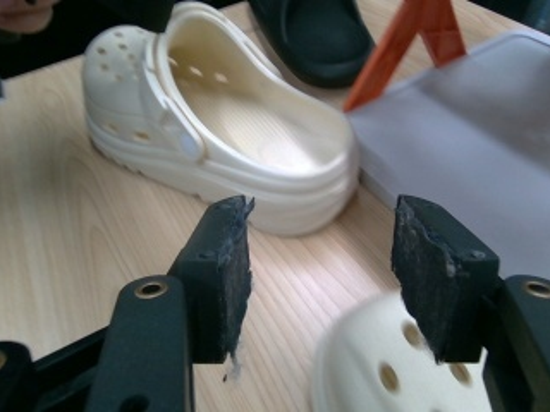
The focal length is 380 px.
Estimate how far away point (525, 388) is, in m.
0.06
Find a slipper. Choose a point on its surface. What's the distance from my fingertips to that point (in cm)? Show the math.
Where the fingertips would meet: at (320, 227), depth ≈ 11.2 cm
Slipper: at (205, 133), depth ≈ 22.8 cm
Forward = object depth - fingertip depth = 22.8 - 11.2 = 11.6 cm
Right of the fingertips ≈ -6.1 cm
Down from the fingertips ≈ -5.1 cm
Straight-line distance = √(forward² + right² + down²) = √(11.6² + (-6.1)² + (-5.1)²) = 14.1 cm
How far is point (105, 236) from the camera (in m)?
0.26
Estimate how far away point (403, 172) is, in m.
0.27
